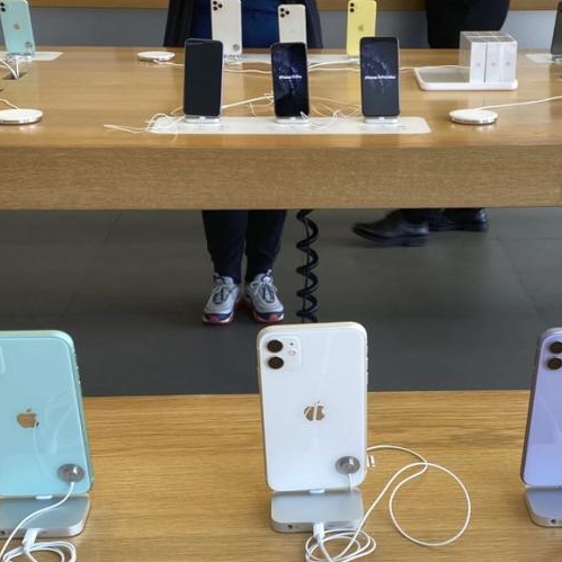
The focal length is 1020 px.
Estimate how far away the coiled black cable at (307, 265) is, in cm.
255.7
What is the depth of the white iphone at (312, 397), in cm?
89.0
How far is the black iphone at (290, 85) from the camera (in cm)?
187.3
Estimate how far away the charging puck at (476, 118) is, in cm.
188.2
